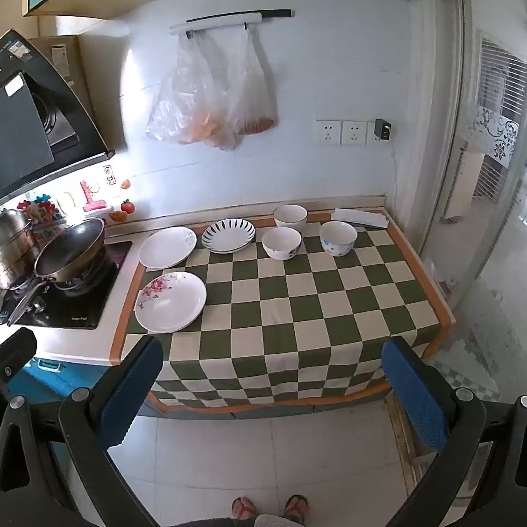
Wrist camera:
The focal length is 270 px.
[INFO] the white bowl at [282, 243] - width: 113 millimeters
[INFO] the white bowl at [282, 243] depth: 805 millimeters
